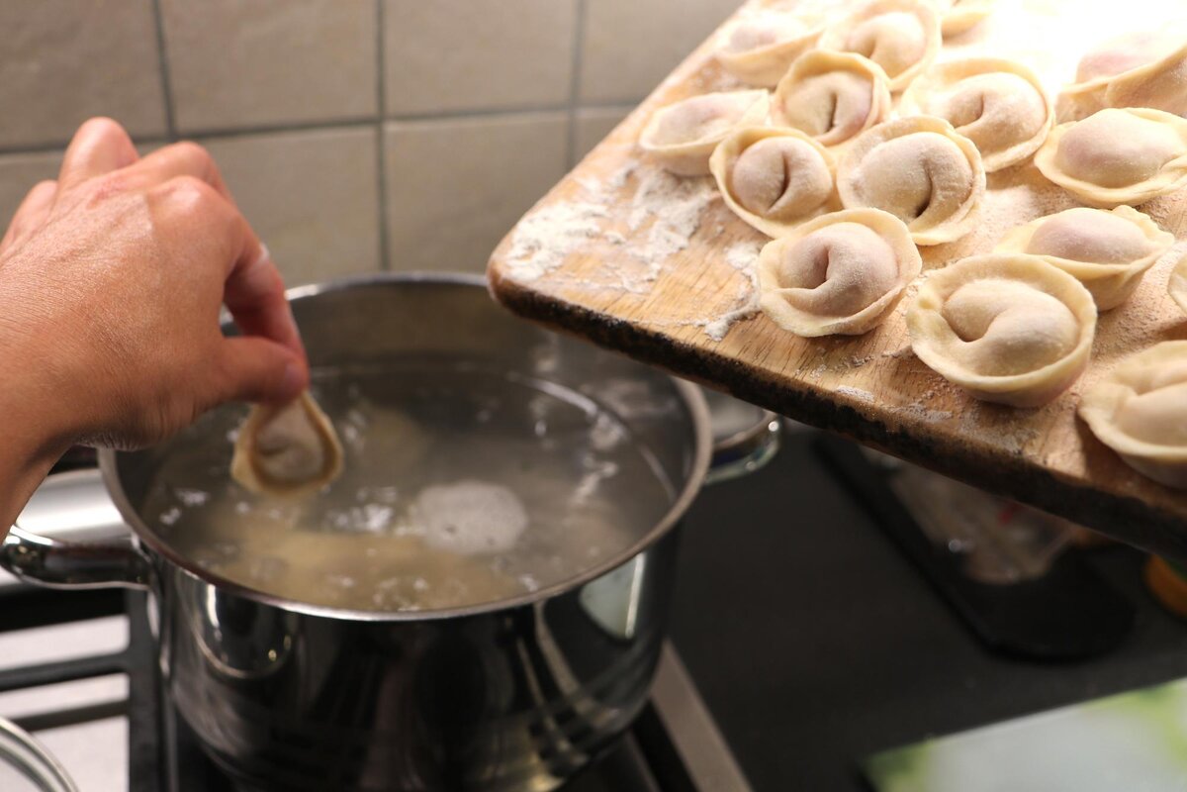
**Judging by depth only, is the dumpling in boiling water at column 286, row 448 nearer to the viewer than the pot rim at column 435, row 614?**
No

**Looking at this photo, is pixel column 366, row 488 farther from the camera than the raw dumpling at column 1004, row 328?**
Yes

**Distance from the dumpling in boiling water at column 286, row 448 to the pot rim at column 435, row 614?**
Around 148 mm

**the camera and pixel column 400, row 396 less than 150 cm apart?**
Yes

